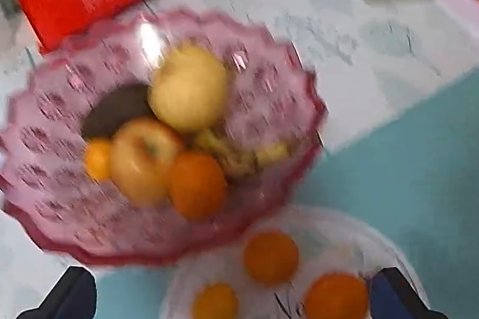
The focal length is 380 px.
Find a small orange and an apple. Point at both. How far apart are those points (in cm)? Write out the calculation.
Small orange: at (269, 252), depth ≈ 25.7 cm
Apple: at (146, 145), depth ≈ 28.3 cm
Offset in the image plane ≈ 11.8 cm
Depth offset = 28.3 - 25.7 = 2.6 cm
Total distance = √(offset in the image plane² + depth offset²) = √(11.8² + 2.6²) = 12.1 cm
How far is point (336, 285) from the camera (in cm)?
23.6
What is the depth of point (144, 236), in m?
0.262
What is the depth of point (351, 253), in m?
0.286
